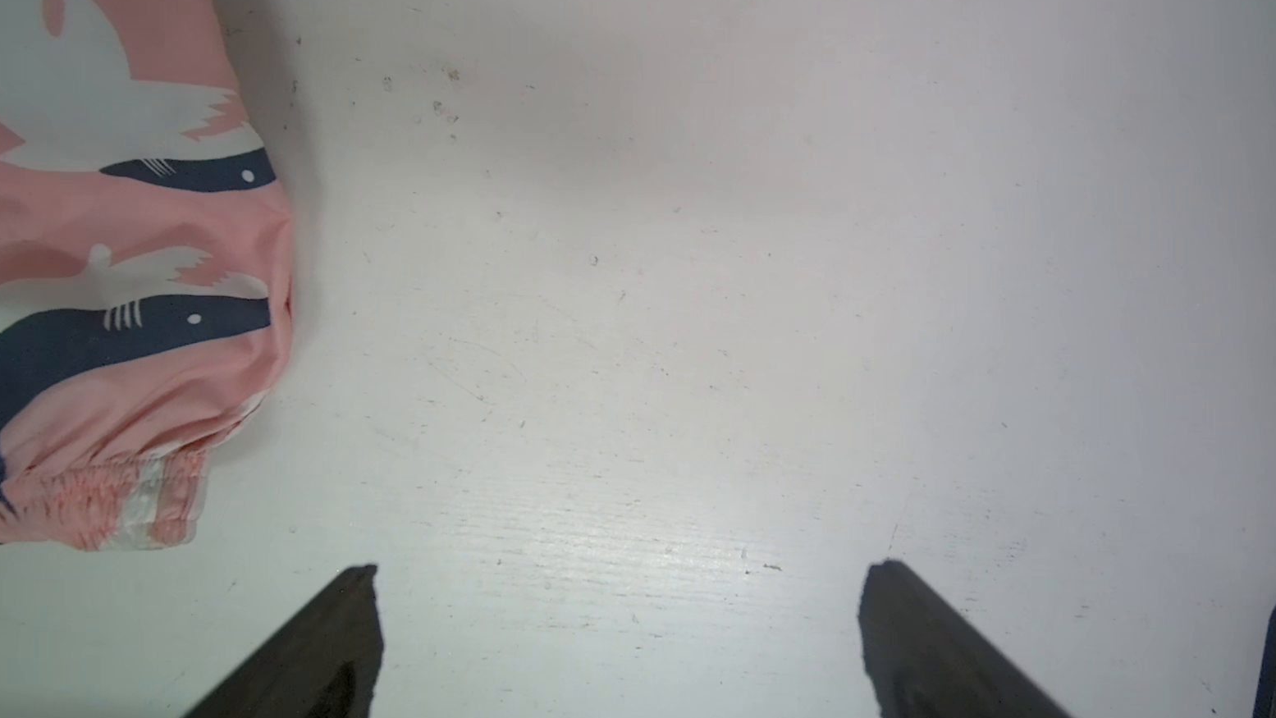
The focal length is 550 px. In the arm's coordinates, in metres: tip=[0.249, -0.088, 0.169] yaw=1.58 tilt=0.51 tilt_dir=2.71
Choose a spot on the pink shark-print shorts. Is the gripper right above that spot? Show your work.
Pink shark-print shorts: at (71, 224)
Going straight down, the gripper lands at: (549, 392)
Offset right in the image ~ -0.172 m
Offset up in the image ~ 0.070 m
Image right, in the arm's axes = (cos(yaw), sin(yaw)) = (cos(1.58), sin(1.58)) = (-0.009, 1.000)
Image up, in the arm's axes = (-sin(yaw), cos(yaw)) = (-1.000, -0.009)
Move = offset right * image right + offset up * image up = -0.172 * (-0.009, 1.000) + 0.070 * (-1.000, -0.009) = (-0.068, -0.173) m
Target = tip + move = (0.249, -0.088) + (-0.068, -0.173) = (0.181, -0.261) m
Distance to move = sqrt((-0.068)**2 + (-0.173)**2) = 0.186 m
Lined up (within 0.02 m)? 0.186 >= 0.02, so no
